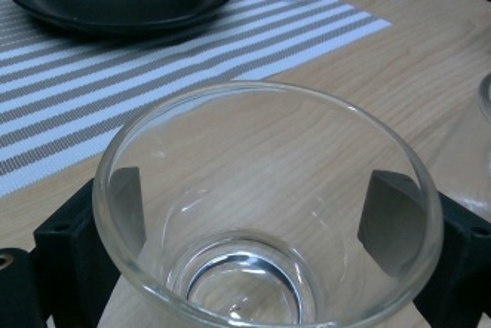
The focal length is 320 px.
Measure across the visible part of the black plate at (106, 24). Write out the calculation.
Physical size ≈ 15.6 cm
Edges: (39, 18), (211, 18)
Size in the image = 211 - 39 = 172 px
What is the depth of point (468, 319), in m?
0.071
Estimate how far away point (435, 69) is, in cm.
29.1
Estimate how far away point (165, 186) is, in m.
0.112
